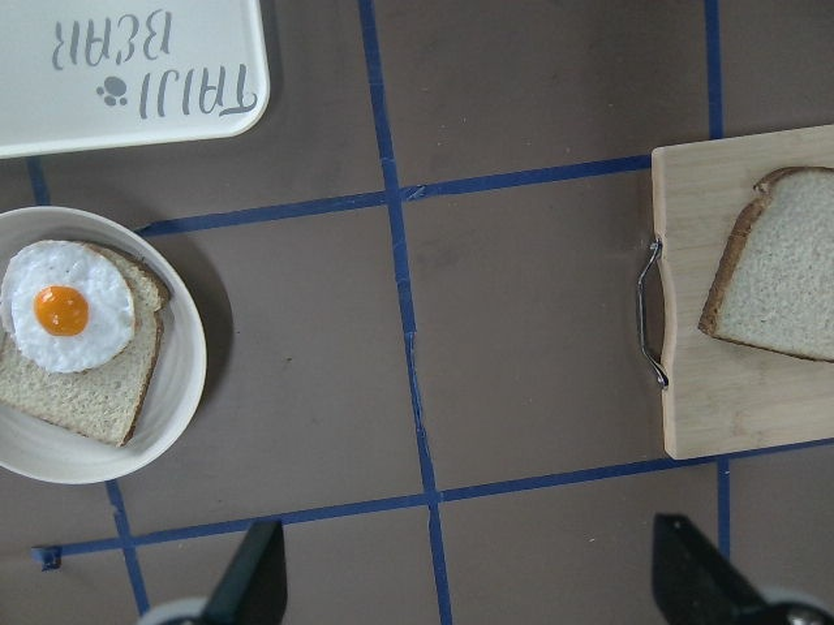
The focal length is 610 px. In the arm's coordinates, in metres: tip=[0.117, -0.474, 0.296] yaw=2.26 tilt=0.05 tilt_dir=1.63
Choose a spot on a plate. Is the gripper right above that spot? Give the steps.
Plate: at (190, 376)
Where the gripper would land: (420, 334)
Offset right in the picture ~ -0.167 m
Offset up in the picture ~ -0.023 m
Picture right, in the arm's axes = (cos(yaw), sin(yaw)) = (cos(2.26), sin(2.26)) = (-0.636, 0.772)
Picture up, in the arm's axes = (-sin(yaw), cos(yaw)) = (-0.772, -0.636)
Move = offset right * picture right + offset up * picture up = -0.167 * (-0.636, 0.772) + (-0.023) * (-0.772, -0.636) = (0.124, -0.114) m
Target = tip + move = (0.117, -0.474) + (0.124, -0.114) = (0.241, -0.588) m
Length of the move = sqrt(0.124**2 + (-0.114)**2) = 0.168 m
Lined up (within 0.02 m)? 0.168 >= 0.02, so no
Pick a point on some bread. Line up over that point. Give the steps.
Bread: at (783, 267)
Where the gripper would land: (420, 334)
Offset right in the picture ~ 0.258 m
Offset up in the picture ~ 0.045 m
Picture right, in the arm's axes = (cos(yaw), sin(yaw)) = (cos(2.26), sin(2.26)) = (-0.636, 0.772)
Picture up, in the arm's axes = (-sin(yaw), cos(yaw)) = (-0.772, -0.636)
Move = offset right * picture right + offset up * picture up = 0.258 * (-0.636, 0.772) + 0.045 * (-0.772, -0.636) = (-0.199, 0.171) m
Target = tip + move = (0.117, -0.474) + (-0.199, 0.171) = (-0.082, -0.303) m
Length of the move = sqrt((-0.199)**2 + 0.171**2) = 0.262 m
Already lined up (within 0.02 m)? 0.262 >= 0.02, so no
